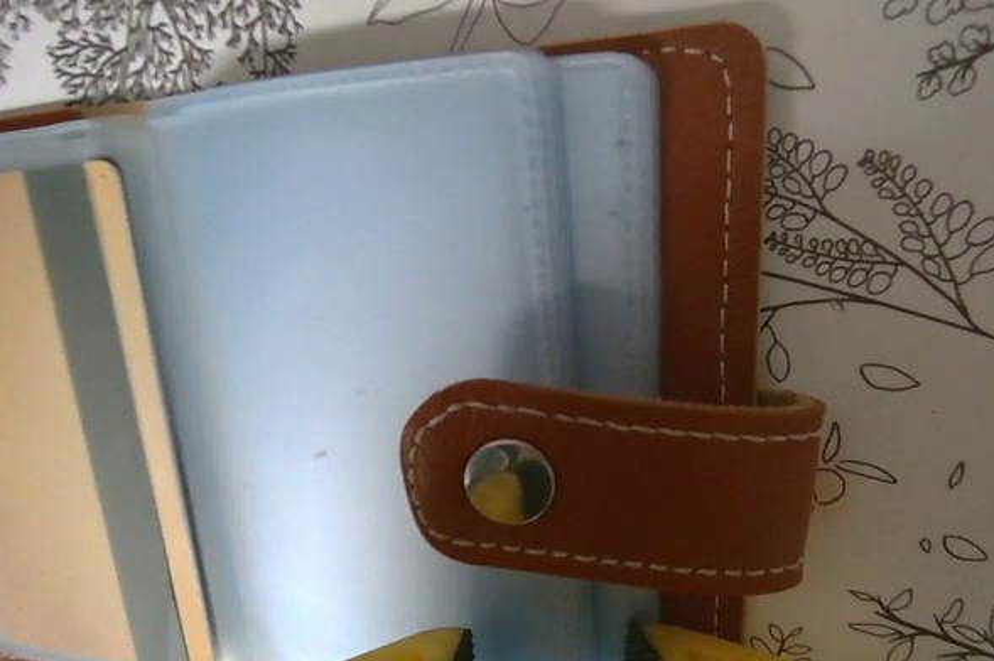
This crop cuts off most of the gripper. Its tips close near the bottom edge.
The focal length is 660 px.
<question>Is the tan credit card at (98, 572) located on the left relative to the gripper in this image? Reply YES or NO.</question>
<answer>YES</answer>
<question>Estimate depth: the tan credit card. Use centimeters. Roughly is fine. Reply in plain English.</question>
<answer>The depth is 12 cm.</answer>
